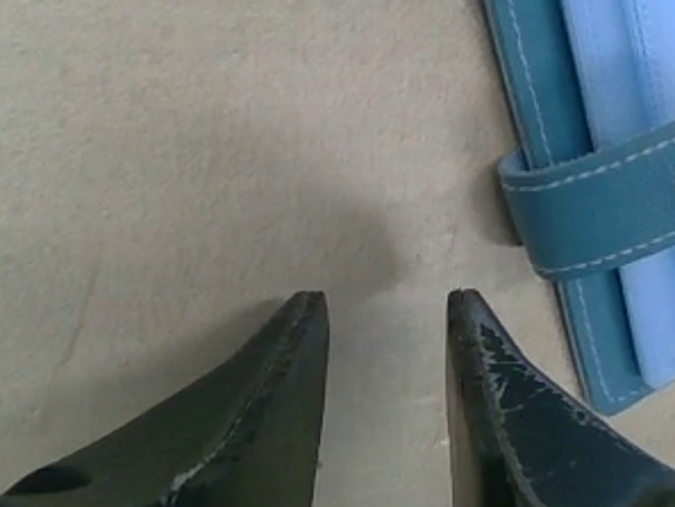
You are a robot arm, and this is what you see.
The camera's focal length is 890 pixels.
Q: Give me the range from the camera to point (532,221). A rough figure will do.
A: Around 6 in.
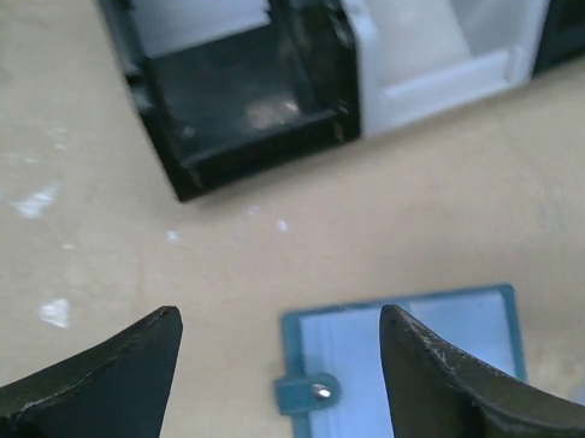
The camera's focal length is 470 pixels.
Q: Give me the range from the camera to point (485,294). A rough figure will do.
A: Around 12 in.
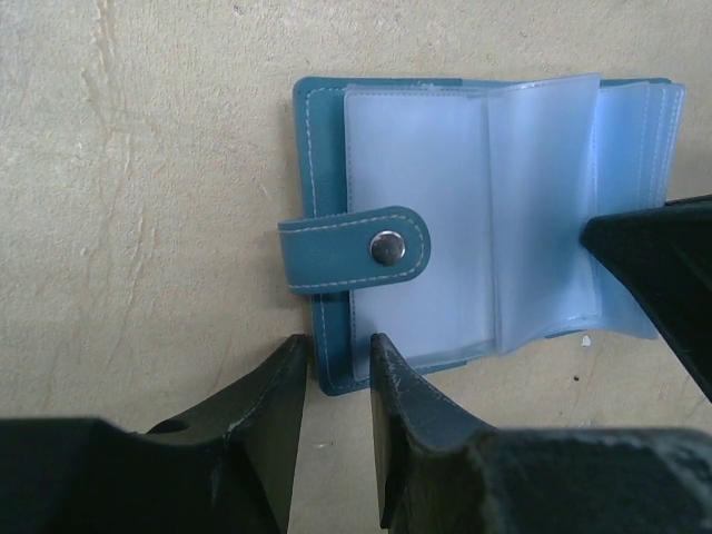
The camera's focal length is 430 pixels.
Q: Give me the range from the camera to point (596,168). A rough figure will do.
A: Around 7 in.
